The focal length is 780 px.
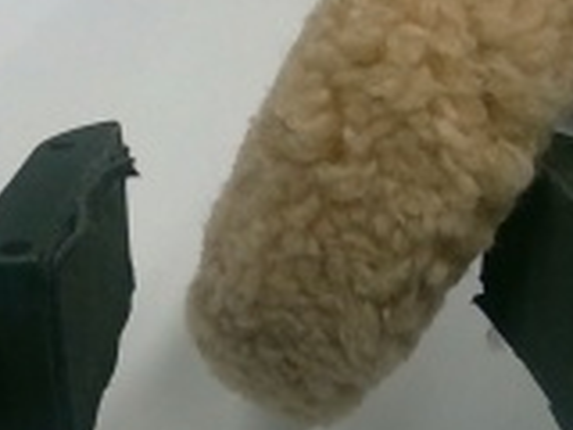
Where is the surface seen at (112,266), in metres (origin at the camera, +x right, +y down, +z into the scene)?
(-0.023, 0.007, 0.102)

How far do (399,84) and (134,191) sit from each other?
0.131 metres

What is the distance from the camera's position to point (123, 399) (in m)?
0.172

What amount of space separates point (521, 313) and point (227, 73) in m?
0.163

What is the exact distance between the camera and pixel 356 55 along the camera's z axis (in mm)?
96

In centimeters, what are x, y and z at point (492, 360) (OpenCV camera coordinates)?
(4.6, 3.3, 17.6)

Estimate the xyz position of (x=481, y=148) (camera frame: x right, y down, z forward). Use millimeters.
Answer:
(24, -8, 97)

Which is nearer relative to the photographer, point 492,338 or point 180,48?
point 492,338

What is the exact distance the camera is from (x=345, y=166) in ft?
0.324

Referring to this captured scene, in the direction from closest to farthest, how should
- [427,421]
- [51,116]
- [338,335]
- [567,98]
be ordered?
1. [567,98]
2. [338,335]
3. [427,421]
4. [51,116]

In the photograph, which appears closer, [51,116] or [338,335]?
[338,335]

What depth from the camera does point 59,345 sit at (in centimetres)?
8.1

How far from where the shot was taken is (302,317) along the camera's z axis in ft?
0.350

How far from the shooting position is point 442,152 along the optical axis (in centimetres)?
9.7

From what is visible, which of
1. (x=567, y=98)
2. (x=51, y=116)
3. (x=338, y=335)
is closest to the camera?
(x=567, y=98)

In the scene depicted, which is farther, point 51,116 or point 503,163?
point 51,116

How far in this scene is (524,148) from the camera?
0.086m

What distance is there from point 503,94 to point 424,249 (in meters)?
0.021

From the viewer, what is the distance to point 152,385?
0.174 m

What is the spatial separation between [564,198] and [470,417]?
3.48 inches

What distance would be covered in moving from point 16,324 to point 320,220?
0.133 feet

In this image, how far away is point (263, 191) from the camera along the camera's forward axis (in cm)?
10.4

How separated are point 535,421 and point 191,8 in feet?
0.586
